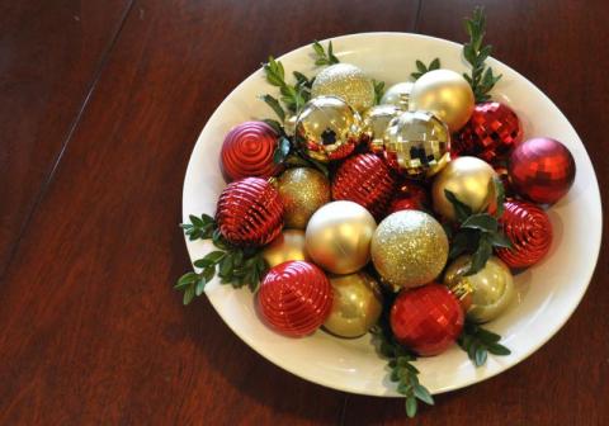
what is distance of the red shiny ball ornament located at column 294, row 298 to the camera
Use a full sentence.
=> As far as I can tell, the red shiny ball ornament located at column 294, row 298 is 638 millimeters from the camera.
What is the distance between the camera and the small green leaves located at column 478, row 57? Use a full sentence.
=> The small green leaves located at column 478, row 57 are at a depth of 749 millimeters.
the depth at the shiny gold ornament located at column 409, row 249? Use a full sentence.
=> The shiny gold ornament located at column 409, row 249 is at a depth of 627 millimeters.
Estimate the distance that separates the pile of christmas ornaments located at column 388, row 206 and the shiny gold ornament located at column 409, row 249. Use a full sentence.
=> The pile of christmas ornaments located at column 388, row 206 and the shiny gold ornament located at column 409, row 249 are 78 millimeters apart.
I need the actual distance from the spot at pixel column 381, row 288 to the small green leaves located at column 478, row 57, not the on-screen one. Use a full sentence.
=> The Euclidean distance from the spot at pixel column 381, row 288 to the small green leaves located at column 478, row 57 measures 226 millimeters.
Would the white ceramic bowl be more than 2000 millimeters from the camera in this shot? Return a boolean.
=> False
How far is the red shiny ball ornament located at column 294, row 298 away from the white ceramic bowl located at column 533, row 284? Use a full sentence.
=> The red shiny ball ornament located at column 294, row 298 and the white ceramic bowl located at column 533, row 284 sit about 201 millimeters from each other.
